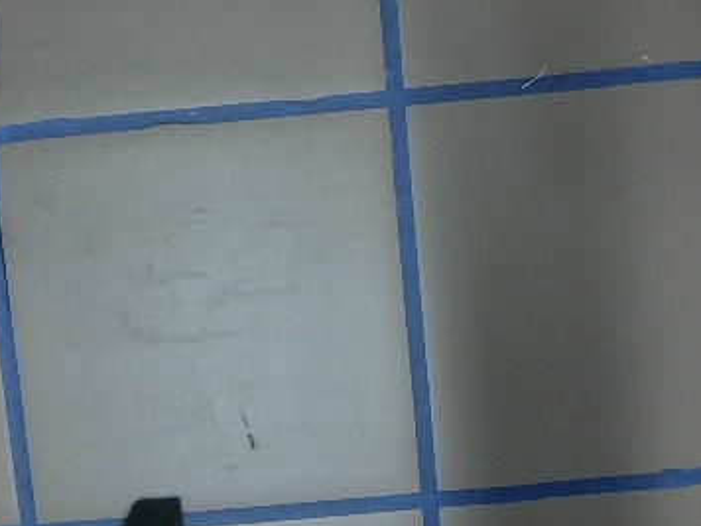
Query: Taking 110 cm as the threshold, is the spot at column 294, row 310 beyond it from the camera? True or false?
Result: False
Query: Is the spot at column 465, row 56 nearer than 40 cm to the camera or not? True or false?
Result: False
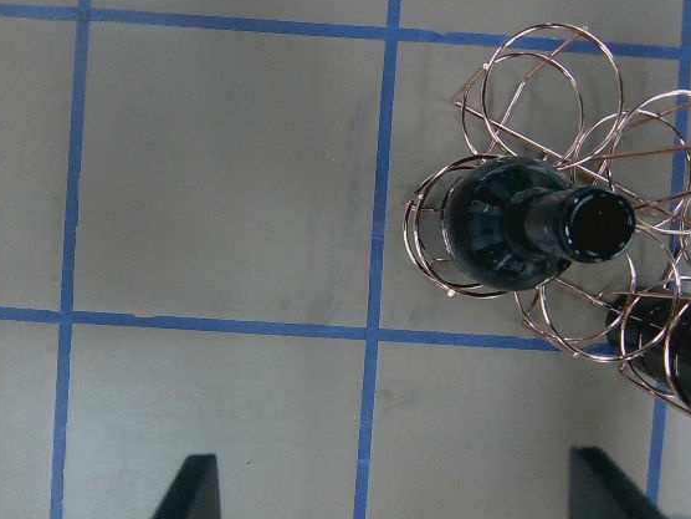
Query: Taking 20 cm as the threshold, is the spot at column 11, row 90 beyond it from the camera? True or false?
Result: True
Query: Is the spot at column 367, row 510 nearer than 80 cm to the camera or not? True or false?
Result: True
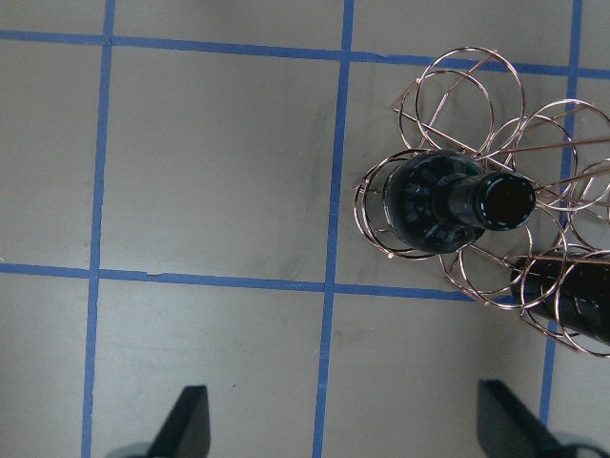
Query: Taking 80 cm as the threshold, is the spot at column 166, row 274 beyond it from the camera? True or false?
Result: False
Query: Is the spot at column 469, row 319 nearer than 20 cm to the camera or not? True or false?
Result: False
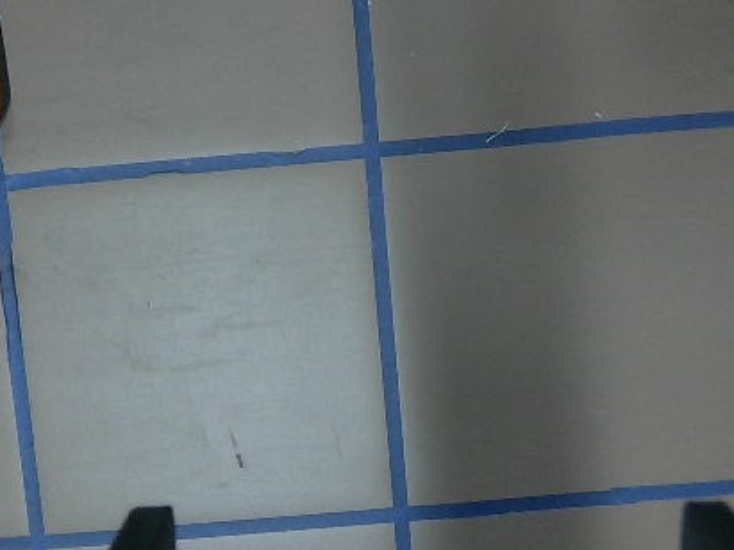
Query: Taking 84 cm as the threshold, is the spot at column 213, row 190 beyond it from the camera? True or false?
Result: False
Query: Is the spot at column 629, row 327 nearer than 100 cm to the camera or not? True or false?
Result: True
